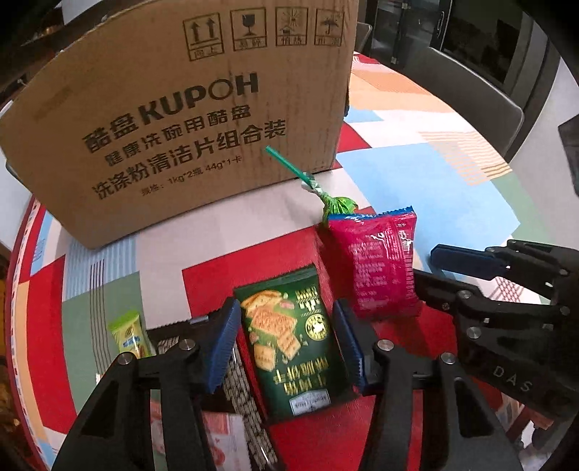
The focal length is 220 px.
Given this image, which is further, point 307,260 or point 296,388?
point 307,260

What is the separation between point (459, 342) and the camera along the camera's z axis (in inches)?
2.66

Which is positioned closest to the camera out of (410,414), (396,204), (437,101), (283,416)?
(410,414)

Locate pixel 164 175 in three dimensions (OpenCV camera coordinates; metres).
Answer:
(-0.079, -0.045, 0.123)

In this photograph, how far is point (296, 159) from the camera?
6.17 inches

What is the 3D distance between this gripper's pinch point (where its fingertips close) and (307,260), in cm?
3.3

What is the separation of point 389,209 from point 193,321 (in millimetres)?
165

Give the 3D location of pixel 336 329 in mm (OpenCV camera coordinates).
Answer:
(25, 41, 104)

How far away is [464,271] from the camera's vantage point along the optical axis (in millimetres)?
119

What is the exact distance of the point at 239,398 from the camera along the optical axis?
0.095 meters

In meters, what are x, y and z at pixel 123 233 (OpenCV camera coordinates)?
(-0.134, -0.010, 0.146)

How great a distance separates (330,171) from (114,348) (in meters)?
0.227

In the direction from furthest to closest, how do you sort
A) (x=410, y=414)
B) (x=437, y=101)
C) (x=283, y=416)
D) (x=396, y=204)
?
1. (x=437, y=101)
2. (x=396, y=204)
3. (x=283, y=416)
4. (x=410, y=414)

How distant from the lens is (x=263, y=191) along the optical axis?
17.3 cm

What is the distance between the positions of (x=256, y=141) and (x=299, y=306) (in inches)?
4.06

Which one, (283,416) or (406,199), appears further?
(406,199)

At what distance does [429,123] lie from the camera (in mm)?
251

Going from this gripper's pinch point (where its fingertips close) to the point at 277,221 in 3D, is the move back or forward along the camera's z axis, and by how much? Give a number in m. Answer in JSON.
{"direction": "forward", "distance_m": 0.031}

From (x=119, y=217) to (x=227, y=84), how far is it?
0.120 metres

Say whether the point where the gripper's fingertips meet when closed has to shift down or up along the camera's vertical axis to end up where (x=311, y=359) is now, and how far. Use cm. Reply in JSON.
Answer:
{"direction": "down", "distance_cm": 2.3}

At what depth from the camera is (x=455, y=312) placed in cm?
8.3

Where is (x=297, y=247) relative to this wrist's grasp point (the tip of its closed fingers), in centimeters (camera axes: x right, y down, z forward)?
(0.7, -3.4, 2.1)

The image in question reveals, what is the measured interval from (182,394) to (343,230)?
10.5cm

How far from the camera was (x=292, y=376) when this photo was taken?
0.099 m

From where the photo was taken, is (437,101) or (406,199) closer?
(406,199)

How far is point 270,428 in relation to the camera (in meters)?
0.096

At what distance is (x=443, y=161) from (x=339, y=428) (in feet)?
0.939
